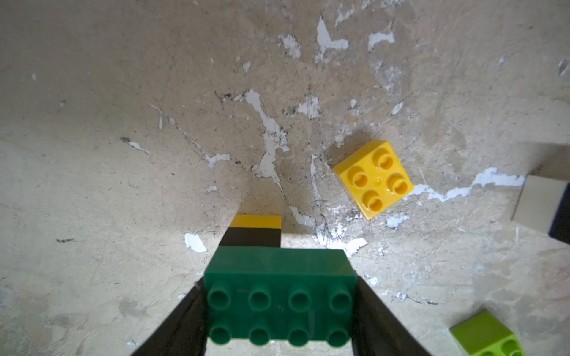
| deeper of the loose yellow brick at (375,174) and the point at (472,327) | point at (472,327) |
| estimated depth of the long dark green brick at (279,308) (mm) | 81 |
| the point at (444,269) camera range (mm) | 148 |
